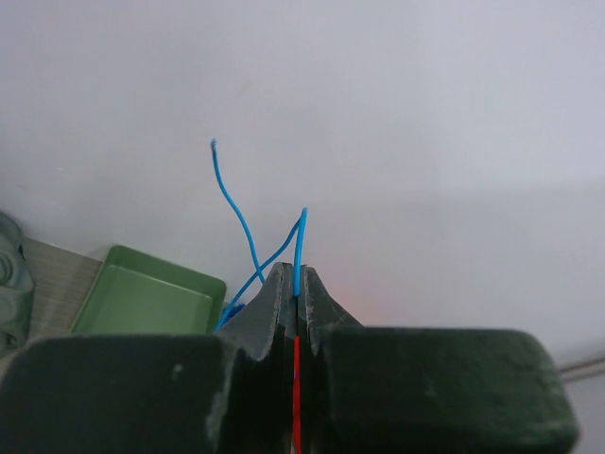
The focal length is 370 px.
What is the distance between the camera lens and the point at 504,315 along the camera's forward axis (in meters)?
0.618

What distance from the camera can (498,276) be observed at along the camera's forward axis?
53.6 cm

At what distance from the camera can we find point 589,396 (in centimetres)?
70.6

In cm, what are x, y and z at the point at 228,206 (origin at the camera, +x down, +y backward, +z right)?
(-2.8, -46.1, -9.3)

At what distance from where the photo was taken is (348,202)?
1.457 feet

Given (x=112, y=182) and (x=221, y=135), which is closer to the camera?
(x=221, y=135)

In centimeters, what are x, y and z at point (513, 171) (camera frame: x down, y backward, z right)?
(-6.1, -39.4, 22.5)

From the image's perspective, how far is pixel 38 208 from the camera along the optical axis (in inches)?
19.13

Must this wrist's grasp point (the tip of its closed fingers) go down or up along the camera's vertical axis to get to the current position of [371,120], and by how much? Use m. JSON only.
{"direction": "up", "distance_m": 0.123}

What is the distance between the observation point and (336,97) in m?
0.343

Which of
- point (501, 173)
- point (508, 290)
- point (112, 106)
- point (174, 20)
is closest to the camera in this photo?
point (174, 20)

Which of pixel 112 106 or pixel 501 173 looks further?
pixel 501 173

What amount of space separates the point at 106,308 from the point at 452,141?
505 millimetres

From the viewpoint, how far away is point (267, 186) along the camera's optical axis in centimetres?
43.2

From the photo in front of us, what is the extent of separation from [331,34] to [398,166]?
0.156 meters

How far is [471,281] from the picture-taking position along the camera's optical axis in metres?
0.551

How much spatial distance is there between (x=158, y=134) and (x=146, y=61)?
0.079m

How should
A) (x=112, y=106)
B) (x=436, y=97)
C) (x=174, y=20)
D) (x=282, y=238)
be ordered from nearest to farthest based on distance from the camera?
(x=174, y=20) < (x=436, y=97) < (x=112, y=106) < (x=282, y=238)

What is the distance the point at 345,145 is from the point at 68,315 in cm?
43.7

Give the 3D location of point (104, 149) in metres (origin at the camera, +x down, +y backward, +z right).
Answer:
(-0.087, -0.405, -0.219)

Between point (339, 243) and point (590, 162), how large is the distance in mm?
290

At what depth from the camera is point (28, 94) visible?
35.8cm

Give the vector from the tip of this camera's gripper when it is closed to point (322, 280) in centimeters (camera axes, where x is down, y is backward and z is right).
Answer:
(6.1, -42.2, 3.3)

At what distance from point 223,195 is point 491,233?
337 mm

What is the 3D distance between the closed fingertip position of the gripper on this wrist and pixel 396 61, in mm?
244

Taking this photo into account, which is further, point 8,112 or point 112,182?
point 112,182

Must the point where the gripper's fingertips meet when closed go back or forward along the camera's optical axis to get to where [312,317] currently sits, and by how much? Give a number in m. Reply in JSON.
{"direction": "back", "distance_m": 0.060}
